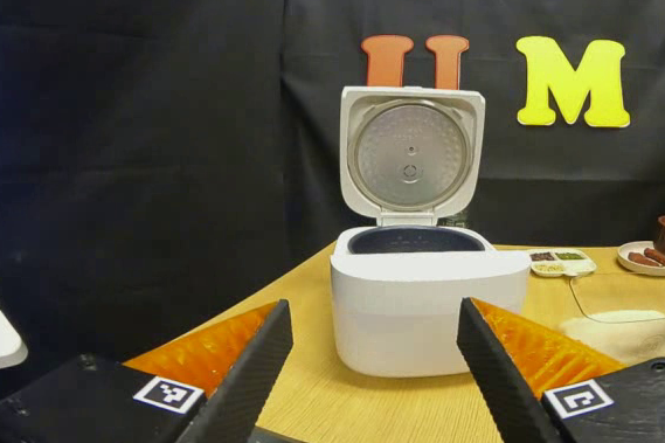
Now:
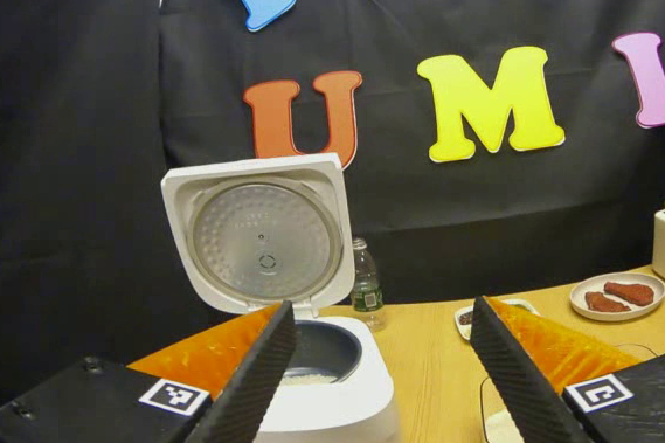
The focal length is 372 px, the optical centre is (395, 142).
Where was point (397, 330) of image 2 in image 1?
hidden
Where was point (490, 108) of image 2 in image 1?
[572, 86]
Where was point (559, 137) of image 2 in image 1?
[625, 120]
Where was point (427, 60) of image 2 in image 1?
[525, 38]
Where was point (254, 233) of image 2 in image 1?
[406, 145]
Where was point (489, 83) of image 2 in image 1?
[574, 66]
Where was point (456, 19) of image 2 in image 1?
[553, 8]
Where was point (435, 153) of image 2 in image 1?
[522, 116]
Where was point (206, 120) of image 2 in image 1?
[324, 61]
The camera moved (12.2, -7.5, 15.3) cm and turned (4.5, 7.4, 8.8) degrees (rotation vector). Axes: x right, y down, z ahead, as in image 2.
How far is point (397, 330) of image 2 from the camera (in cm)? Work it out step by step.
In image 1: hidden, so can't triangulate
Estimated depth ≈ 66.1 cm
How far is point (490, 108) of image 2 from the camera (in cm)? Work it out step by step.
In image 1: (572, 86)
Lens distortion: too large to triangulate
Estimated depth ≈ 92.3 cm
